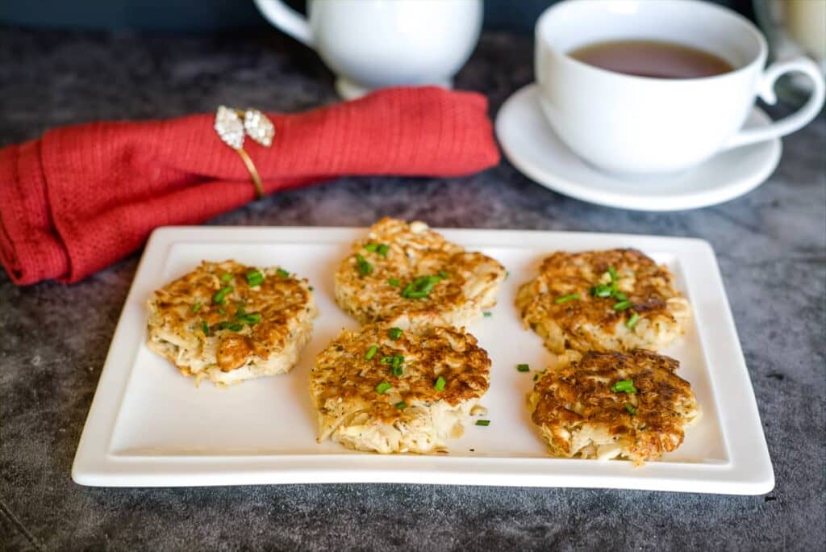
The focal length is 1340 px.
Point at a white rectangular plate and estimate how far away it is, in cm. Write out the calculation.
Location: (503, 450)
Edge pixels: (97, 391), (751, 386)
Size in pixels = √((751 − 97)² + (391 − 386)²) = 654 px
Physical size ≈ 27.9 cm
Distance = focal length × physical size ÷ size in pixels = 1340 × 27.9 ÷ 654 = 57.2 cm
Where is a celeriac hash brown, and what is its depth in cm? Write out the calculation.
Location: (231, 321)
Edge pixels: (148, 326), (315, 315)
Size in pixels = √((315 − 148)² + (326 − 315)²) = 167 px
Physical size ≈ 7.4 cm
Distance = focal length × physical size ÷ size in pixels = 1340 × 7.4 ÷ 167 = 59.4 cm
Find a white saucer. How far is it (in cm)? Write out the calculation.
Location: (624, 191)
Edge pixels: (501, 144), (763, 181)
Size in pixels = √((763 − 501)² + (181 − 144)²) = 265 px
Physical size ≈ 14.1 cm
Distance = focal length × physical size ÷ size in pixels = 1340 × 14.1 ÷ 265 = 71.3 cm
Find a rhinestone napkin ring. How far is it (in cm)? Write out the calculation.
Location: (241, 129)
Edge pixels: (232, 107), (263, 195)
Size in pixels = √((263 − 232)² + (195 − 107)²) = 93 px
Physical size ≈ 4.8 cm
Distance = focal length × physical size ÷ size in pixels = 1340 × 4.8 ÷ 93 = 69.2 cm
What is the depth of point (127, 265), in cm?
67.4
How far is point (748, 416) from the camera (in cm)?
56.4
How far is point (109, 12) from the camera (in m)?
0.877
